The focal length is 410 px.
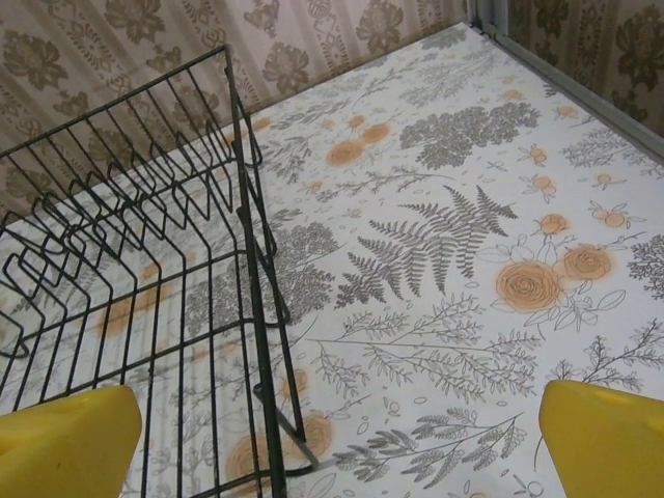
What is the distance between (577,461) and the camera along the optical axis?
0.268 ft

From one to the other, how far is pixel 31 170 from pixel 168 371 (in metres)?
0.459

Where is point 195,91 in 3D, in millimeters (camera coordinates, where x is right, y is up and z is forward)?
(-195, 220, 564)

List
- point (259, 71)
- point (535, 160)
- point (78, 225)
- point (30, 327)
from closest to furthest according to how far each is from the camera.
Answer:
point (535, 160)
point (30, 327)
point (78, 225)
point (259, 71)

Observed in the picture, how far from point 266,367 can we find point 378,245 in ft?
0.636

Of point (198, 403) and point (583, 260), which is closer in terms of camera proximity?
point (583, 260)

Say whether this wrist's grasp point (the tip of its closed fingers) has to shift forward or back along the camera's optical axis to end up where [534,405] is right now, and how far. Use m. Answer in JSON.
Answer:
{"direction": "forward", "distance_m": 0.135}

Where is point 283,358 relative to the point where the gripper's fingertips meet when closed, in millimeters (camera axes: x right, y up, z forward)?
(-39, -46, 209)

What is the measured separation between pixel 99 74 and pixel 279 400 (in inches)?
19.33

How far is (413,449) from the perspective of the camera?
0.235 metres

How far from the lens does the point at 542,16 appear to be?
0.472 metres

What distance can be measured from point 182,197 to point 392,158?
0.843 ft

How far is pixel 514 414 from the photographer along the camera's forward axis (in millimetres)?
229

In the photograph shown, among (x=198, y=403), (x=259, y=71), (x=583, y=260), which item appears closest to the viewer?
(x=583, y=260)

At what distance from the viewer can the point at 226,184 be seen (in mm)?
474

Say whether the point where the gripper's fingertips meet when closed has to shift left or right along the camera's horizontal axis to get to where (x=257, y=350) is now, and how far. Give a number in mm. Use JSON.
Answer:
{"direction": "left", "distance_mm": 34}

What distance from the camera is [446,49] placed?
505 mm

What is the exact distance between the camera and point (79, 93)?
1.746 ft

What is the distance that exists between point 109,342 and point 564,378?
37.0 centimetres

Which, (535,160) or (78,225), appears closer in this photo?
(535,160)

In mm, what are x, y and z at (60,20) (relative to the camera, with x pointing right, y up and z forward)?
(-325, 270, 474)

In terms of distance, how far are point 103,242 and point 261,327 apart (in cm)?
36.8

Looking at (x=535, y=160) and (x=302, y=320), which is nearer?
(x=302, y=320)

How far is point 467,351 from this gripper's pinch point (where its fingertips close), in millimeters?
190

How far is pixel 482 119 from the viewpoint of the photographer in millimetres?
398

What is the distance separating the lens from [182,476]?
0.884ft

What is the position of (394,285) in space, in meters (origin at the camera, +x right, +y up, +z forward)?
(0.046, -0.028, 0.310)
